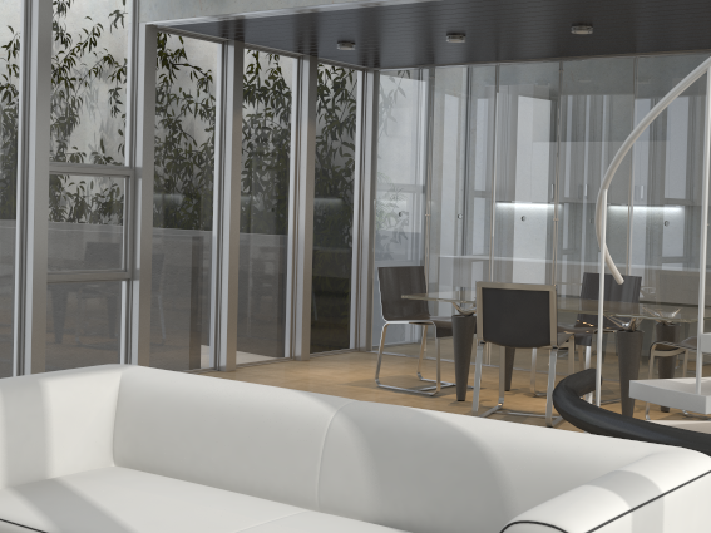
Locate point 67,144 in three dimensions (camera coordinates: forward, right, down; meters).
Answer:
(8.07, -2.02, -0.86)

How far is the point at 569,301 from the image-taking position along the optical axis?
797 centimetres

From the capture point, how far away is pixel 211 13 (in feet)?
26.2

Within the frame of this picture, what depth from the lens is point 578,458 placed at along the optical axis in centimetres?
317

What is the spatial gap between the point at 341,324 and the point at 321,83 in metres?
2.25

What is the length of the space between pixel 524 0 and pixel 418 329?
4.14 m

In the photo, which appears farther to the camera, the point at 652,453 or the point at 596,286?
the point at 596,286

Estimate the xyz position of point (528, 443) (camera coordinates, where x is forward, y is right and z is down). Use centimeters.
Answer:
(329, 51, 53)

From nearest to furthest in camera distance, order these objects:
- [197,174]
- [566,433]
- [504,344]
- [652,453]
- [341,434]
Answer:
1. [652,453]
2. [566,433]
3. [341,434]
4. [504,344]
5. [197,174]

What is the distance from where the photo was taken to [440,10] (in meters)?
7.31

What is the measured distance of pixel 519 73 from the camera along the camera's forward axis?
31.4 feet

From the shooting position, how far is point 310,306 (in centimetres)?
1002

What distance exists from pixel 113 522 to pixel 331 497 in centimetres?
68

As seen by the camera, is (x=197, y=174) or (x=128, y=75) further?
(x=197, y=174)

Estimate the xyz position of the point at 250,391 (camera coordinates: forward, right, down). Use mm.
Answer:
(4044, -372, 447)

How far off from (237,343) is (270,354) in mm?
422

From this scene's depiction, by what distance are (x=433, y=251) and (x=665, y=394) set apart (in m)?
6.54

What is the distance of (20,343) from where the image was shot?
7.87 metres

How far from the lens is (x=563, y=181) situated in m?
9.28

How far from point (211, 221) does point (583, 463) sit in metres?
6.37

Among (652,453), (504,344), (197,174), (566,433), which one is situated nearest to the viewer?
(652,453)

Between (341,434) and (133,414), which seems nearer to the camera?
(341,434)

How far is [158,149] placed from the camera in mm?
8717
